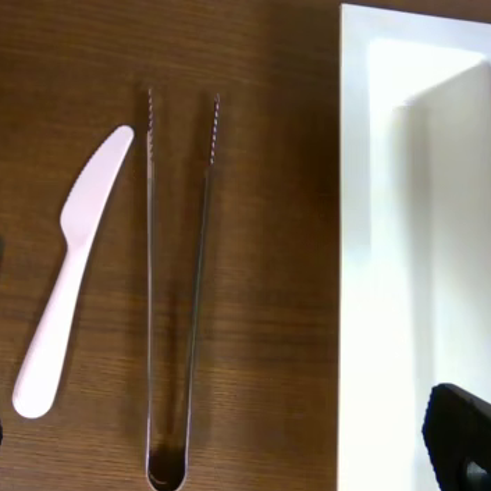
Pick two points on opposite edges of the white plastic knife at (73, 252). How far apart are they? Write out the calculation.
Actual size ≈ 16.4 cm
Opposite edges: (24, 417), (108, 137)
Apparent size = √((108 − 24)² + (417 − 137)²) = 292 px
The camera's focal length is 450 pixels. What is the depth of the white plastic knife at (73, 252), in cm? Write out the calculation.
Depth = focal length × actual size ÷ apparent size = 450 × 16.4 ÷ 292 = 25.3 cm
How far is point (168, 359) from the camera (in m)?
0.255
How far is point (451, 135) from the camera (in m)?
0.275
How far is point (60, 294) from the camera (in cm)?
25.0
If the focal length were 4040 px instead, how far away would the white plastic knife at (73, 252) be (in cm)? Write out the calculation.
Depth = focal length × actual size ÷ apparent size = 4040 × 16.4 ÷ 292 = 226.9 cm
